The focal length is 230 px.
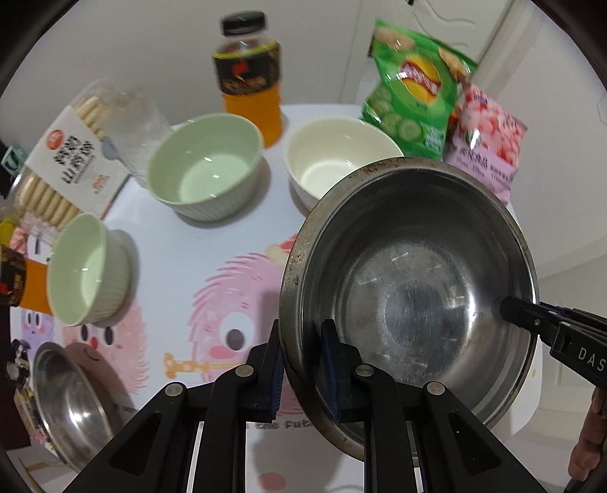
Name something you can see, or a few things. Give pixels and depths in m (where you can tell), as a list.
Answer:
- green chips bag (413, 94): 0.179 m
- pink snack bag (490, 141)
- large green bowl (205, 166): 0.241 m
- biscuit box (63, 159)
- scratched steel bowl (417, 296): 0.157 m
- white bowl (338, 156): 0.240 m

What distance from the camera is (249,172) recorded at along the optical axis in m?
0.174

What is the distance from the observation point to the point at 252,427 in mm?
174

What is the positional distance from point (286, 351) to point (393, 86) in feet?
0.853

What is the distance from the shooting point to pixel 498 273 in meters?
0.135

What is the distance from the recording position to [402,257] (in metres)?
0.160

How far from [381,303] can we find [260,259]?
118mm

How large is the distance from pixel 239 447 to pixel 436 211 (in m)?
0.172

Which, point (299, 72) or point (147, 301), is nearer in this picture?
point (147, 301)

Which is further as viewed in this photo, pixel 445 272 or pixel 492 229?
pixel 445 272

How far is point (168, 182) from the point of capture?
0.202 meters

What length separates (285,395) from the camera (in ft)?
0.605

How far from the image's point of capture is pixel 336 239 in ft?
0.416

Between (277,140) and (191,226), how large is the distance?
0.143 meters

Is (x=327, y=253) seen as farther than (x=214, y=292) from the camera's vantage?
No

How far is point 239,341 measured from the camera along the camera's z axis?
195mm

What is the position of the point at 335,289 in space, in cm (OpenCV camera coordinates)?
(2.0, 1.5, 14.8)

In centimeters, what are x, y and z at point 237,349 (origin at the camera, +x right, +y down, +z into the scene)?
(-6.0, 7.4, 19.3)
